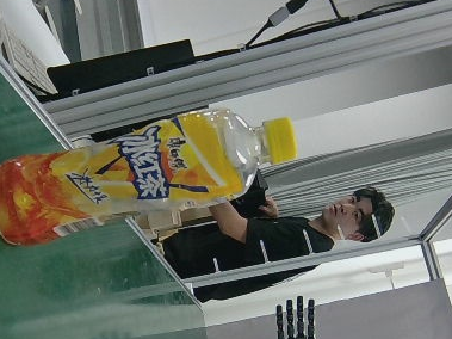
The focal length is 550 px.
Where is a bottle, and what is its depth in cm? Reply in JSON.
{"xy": [128, 178], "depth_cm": 37.6}
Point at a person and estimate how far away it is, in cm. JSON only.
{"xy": [282, 232], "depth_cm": 208.9}
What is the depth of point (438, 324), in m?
1.69
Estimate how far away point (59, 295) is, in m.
0.50
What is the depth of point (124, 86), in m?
0.78
